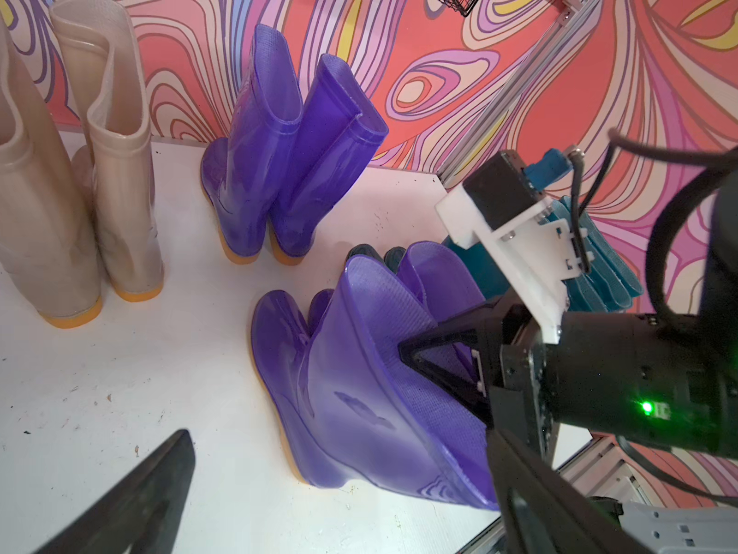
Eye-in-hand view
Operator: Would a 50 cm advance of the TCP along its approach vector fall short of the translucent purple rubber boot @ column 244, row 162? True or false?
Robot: False.
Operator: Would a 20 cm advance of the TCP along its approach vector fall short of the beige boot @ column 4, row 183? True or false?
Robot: False.
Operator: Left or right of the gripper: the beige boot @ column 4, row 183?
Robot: Left, as far as I can tell.
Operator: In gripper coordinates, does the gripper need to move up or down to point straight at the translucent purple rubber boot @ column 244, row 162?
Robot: Move up.
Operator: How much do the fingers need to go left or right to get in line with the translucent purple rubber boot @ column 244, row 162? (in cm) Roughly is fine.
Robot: Best guess: 11 cm left.
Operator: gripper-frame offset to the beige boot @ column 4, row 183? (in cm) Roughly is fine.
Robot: It's 20 cm left, 5 cm up and 12 cm forward.
